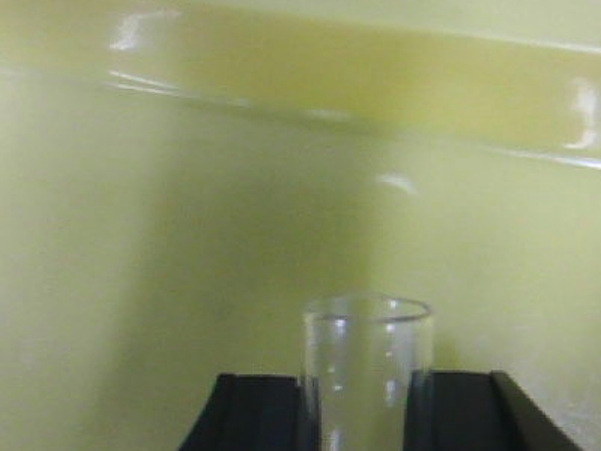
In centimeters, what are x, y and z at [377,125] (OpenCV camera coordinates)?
(1.7, -2.2, 16.2)

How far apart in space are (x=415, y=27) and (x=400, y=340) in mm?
59

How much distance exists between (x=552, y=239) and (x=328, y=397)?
0.068 meters

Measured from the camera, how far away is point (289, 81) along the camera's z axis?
0.520 ft

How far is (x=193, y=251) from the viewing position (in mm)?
170

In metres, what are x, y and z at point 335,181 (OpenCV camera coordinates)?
(0.008, -0.010, 0.166)

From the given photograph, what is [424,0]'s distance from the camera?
0.139 meters

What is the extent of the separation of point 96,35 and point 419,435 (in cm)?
11.1

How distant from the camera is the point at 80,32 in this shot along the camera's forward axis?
6.47 inches

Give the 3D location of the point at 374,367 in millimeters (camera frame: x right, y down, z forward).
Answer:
(12, 22, 117)

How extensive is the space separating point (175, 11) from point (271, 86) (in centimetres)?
2.5

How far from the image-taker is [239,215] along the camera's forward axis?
0.555ft

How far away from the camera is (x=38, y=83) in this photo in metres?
0.181

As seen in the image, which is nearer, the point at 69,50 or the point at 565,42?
the point at 565,42

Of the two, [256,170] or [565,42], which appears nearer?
[565,42]

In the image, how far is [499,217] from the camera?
0.158 m

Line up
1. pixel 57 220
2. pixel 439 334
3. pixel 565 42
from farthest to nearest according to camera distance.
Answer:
pixel 57 220 > pixel 439 334 > pixel 565 42

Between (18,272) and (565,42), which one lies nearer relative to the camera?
(565,42)

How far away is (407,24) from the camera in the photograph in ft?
0.452

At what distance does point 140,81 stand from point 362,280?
0.226ft

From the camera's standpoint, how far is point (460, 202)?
160 mm

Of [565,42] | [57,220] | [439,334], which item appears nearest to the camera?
[565,42]

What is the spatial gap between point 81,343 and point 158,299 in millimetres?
19
